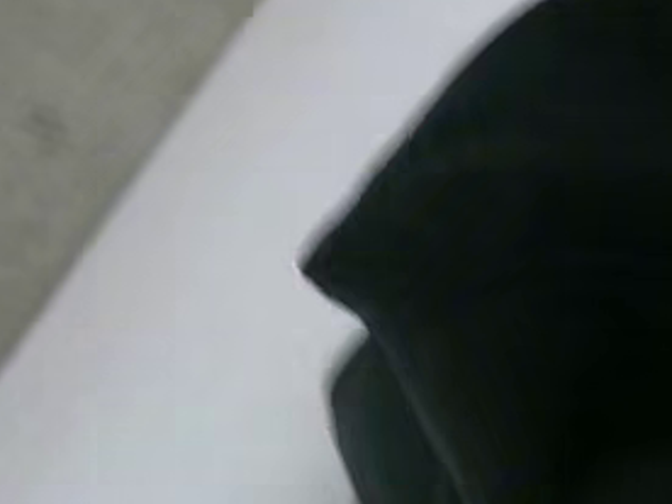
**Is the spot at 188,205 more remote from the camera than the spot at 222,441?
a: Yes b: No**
a

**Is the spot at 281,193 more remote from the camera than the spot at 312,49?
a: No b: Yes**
a

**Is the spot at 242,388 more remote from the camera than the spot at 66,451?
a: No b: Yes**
a

